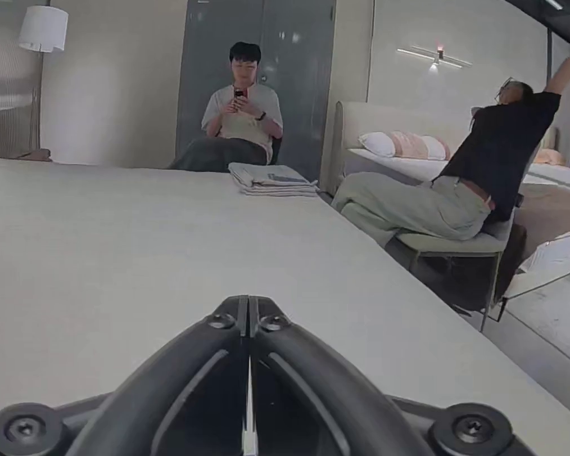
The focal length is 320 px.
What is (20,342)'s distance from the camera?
317 mm

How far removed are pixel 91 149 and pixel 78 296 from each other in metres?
2.640

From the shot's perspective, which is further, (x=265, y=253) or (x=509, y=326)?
(x=509, y=326)

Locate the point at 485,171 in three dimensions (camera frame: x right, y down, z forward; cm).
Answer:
(75.4, -17.3, 104.2)

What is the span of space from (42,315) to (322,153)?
3.006m

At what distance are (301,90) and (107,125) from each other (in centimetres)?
186.8

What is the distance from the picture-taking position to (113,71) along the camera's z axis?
7.580 feet

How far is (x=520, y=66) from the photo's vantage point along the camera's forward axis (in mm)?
3376

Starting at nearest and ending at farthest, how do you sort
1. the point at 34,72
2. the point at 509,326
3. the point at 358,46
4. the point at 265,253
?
the point at 265,253 → the point at 509,326 → the point at 34,72 → the point at 358,46

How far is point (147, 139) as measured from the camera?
263.5 cm

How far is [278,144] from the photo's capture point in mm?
1948

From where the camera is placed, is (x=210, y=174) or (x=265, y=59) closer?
(x=210, y=174)

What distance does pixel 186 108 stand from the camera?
2.634 m

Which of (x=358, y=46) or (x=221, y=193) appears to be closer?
(x=221, y=193)

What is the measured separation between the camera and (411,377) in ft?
1.318

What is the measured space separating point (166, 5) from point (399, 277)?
113.09 inches

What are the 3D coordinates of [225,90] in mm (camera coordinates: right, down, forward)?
(-381, -875, 1883)

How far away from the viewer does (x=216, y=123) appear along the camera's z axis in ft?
6.085

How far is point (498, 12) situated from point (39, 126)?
18.608 ft

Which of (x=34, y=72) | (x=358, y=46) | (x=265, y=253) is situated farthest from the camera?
(x=358, y=46)

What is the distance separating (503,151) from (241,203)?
97.6 centimetres

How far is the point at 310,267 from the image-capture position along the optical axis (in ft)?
2.224

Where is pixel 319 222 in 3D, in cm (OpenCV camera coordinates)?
(10.2, -1.5, 94.6)
